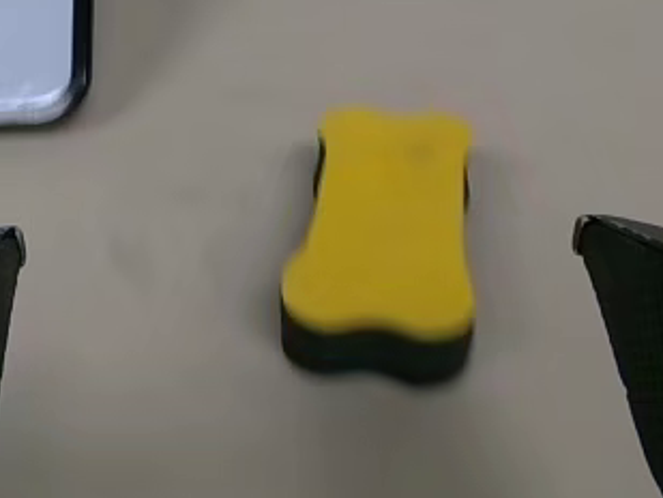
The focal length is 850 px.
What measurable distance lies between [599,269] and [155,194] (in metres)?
0.135

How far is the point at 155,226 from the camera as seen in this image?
0.682 feet

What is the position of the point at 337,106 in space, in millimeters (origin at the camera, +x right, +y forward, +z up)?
(1, 239, 40)

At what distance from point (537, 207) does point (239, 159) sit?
0.249ft

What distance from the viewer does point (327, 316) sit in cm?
16.8

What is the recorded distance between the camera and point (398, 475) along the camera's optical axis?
0.542ft

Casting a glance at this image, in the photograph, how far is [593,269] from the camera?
0.107m

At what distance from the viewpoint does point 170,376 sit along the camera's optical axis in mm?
178

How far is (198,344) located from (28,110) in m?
0.088

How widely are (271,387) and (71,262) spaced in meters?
0.059

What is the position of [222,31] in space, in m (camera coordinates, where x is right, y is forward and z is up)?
(-0.035, 0.262, 0.069)

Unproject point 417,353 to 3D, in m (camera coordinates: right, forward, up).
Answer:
(0.016, 0.172, -0.020)

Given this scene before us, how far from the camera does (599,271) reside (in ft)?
0.347

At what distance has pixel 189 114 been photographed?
0.774ft

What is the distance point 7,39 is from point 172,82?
4.9 cm

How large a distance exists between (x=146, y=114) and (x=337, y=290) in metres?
0.095

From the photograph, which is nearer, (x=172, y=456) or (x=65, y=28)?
(x=172, y=456)

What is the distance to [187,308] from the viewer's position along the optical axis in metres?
0.192

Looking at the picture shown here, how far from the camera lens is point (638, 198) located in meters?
0.218
